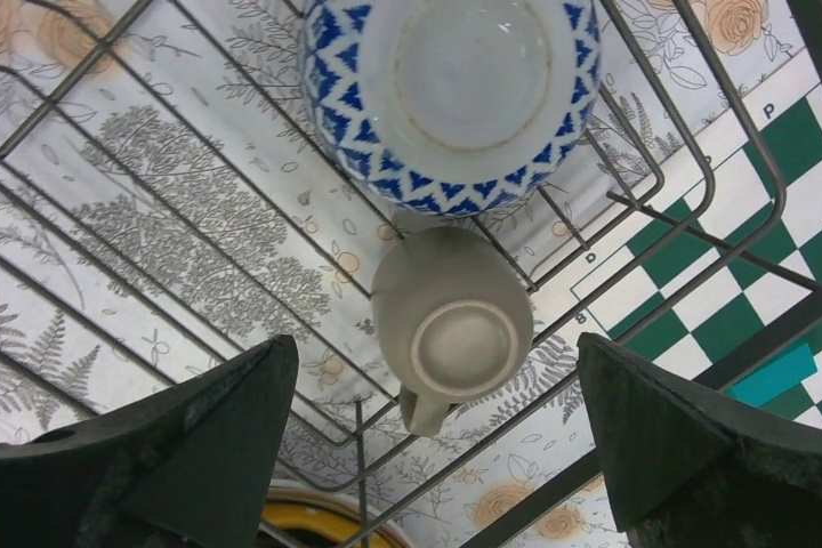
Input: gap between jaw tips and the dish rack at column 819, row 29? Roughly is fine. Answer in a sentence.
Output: From the end effector fingertips to the dish rack it is 13 cm.
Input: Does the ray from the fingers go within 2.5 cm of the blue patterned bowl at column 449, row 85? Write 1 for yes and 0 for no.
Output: 0
